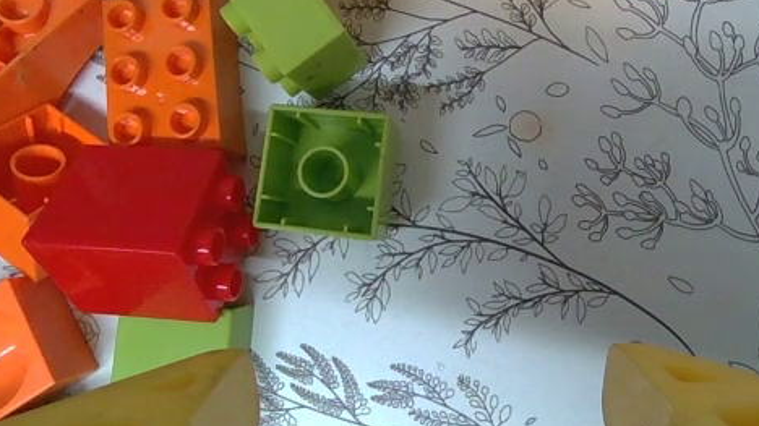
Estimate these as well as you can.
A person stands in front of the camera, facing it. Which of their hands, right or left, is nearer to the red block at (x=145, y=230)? Right.
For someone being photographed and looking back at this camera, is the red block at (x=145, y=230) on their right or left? Right.
